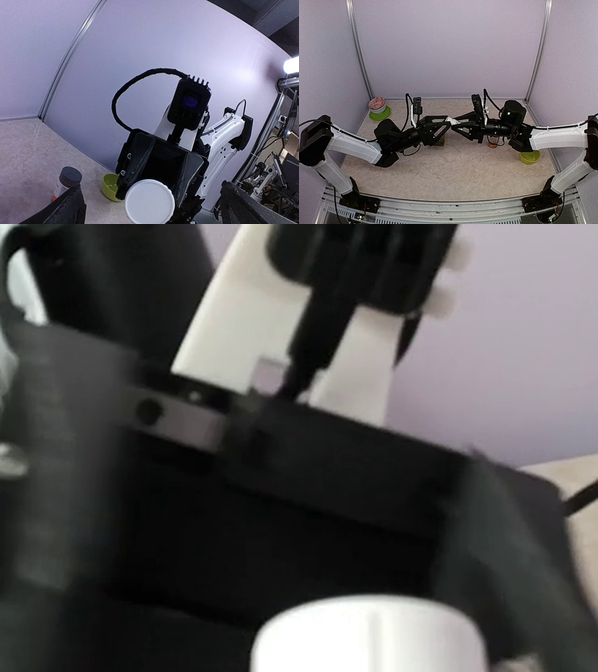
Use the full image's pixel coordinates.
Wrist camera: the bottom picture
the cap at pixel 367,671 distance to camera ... 8.8 centimetres
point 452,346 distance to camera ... 72.4 centimetres
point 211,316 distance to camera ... 18.5 centimetres
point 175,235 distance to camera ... 24.2 centimetres
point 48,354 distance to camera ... 13.6 centimetres
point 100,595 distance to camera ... 16.2 centimetres
